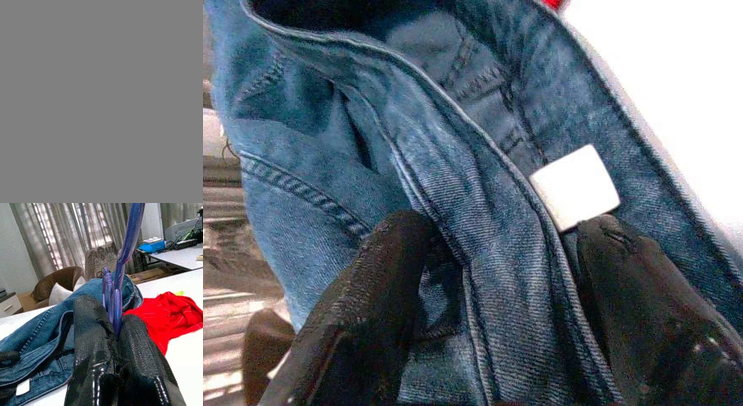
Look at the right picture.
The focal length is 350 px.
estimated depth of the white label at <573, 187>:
10 cm
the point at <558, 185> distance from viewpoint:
11 cm
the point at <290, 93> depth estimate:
15 cm
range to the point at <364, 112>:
14 cm
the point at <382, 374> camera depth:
7 cm
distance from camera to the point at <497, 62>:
13 cm
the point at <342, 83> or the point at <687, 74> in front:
the point at <687, 74>
